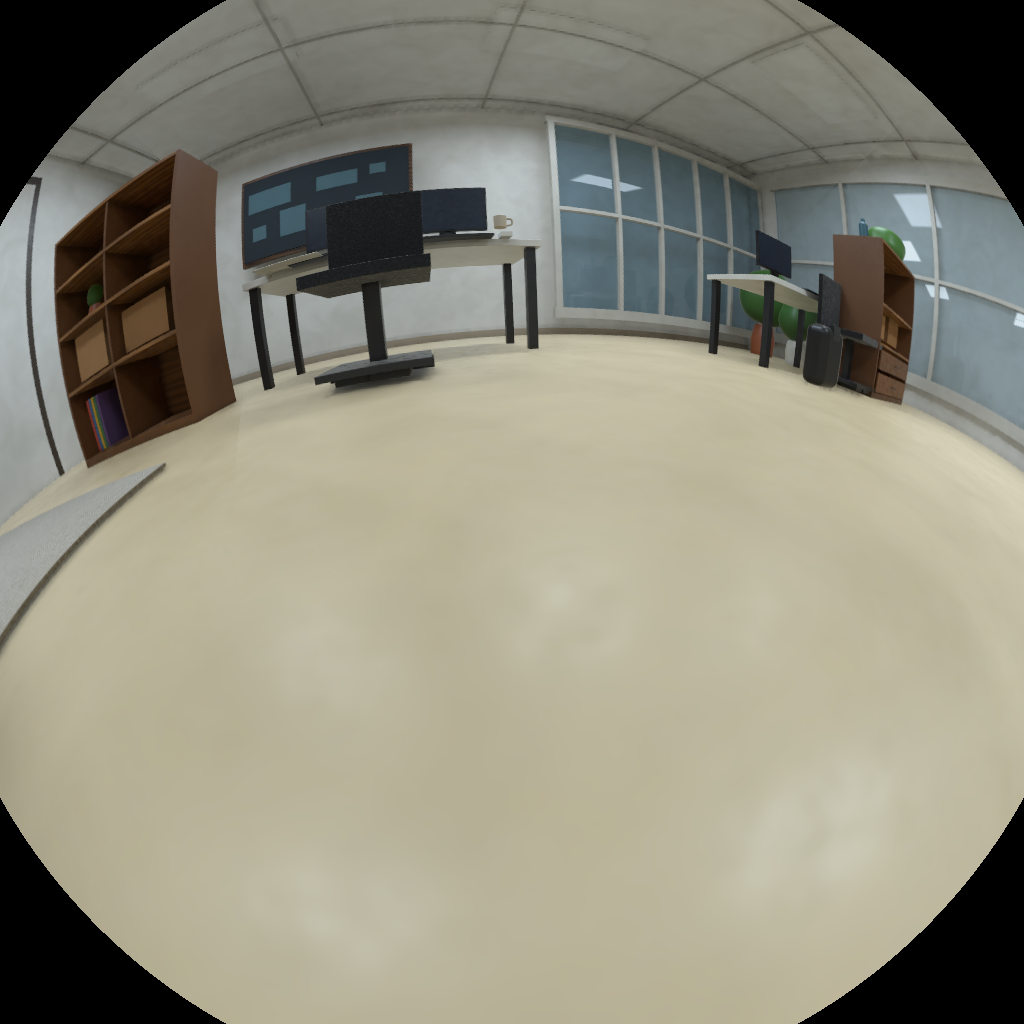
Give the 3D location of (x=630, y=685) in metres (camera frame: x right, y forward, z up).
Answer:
(0.071, 0.185, -0.103)

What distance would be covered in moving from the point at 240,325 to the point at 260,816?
16.569ft

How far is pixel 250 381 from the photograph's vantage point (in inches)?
124.71

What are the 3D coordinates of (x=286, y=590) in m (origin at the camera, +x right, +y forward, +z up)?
(-0.199, 0.263, -0.069)

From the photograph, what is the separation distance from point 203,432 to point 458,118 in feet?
15.56

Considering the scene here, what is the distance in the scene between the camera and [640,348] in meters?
2.32

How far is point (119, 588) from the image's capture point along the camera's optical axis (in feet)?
0.79

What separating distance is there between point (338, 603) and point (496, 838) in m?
0.21

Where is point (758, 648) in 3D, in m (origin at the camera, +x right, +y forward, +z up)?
(0.171, 0.192, -0.095)

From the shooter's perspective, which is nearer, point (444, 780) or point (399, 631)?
point (444, 780)

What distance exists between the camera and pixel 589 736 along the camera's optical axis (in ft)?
0.52

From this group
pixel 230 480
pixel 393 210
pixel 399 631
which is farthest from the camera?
pixel 393 210

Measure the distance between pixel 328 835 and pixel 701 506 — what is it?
0.43m

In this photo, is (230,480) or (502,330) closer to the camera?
(230,480)

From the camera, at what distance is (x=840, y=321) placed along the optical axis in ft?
5.56

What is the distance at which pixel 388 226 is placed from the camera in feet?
3.73

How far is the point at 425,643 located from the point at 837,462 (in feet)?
2.48

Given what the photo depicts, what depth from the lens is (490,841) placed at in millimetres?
112

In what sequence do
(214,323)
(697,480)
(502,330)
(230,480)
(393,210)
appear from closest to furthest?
(697,480)
(230,480)
(393,210)
(214,323)
(502,330)

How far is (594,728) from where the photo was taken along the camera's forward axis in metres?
0.16

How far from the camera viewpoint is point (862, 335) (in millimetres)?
1358

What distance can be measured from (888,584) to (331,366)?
10.467 feet

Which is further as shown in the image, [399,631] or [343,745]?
[399,631]
